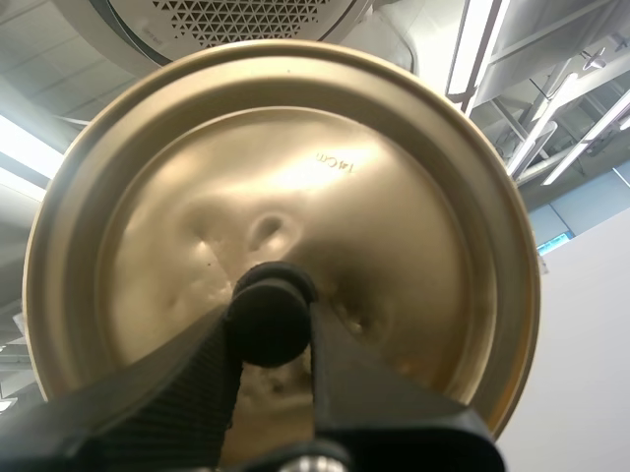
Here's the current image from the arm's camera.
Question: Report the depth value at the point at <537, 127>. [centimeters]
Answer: Approximately 165.5 cm.

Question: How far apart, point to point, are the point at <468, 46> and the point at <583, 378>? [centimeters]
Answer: roughly 79.9 cm

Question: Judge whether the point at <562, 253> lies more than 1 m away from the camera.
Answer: no

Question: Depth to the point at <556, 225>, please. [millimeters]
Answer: It's 3010 mm away.

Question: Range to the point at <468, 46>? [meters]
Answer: It's roughly 0.934 m from the lens.

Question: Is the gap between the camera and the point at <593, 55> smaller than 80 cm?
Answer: no

